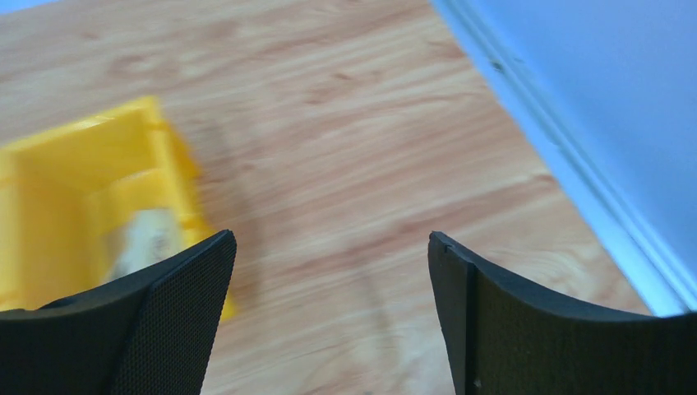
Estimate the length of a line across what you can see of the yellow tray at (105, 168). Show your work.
Actual size: about 12.0 cm
Edges: (61, 126), (110, 269)
Size in the image = sqrt((110 - 61)^2 + (269 - 126)^2) = 151 px
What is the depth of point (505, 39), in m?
0.43
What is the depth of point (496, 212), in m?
0.31
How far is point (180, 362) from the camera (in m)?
0.10
